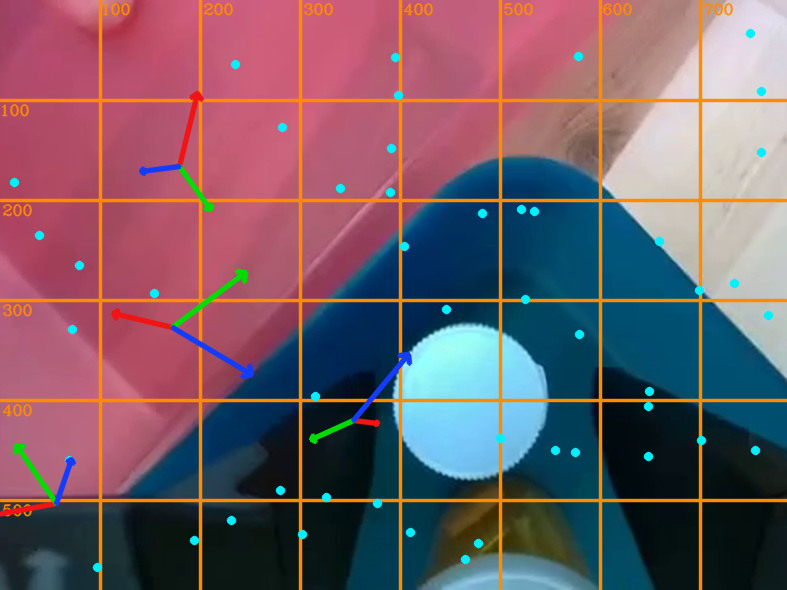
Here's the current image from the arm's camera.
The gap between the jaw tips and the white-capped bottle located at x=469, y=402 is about 0.023 m.
